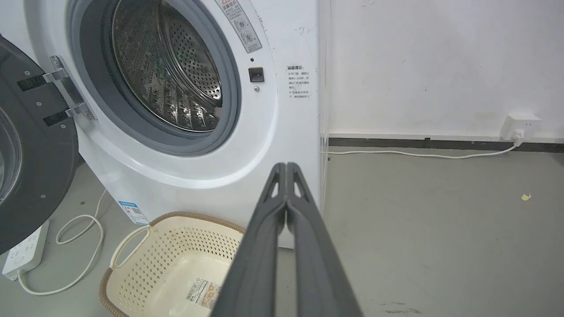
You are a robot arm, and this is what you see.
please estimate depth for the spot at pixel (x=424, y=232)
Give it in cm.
Around 59.5 cm.
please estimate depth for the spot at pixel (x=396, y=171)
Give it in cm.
Around 79.7 cm.
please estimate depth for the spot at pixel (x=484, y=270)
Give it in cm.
Around 49.4 cm.
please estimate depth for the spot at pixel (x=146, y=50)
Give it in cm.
Around 45.2 cm.
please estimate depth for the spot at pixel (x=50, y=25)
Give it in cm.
Around 36.4 cm.
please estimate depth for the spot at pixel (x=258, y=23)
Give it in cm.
Around 28.8 cm.
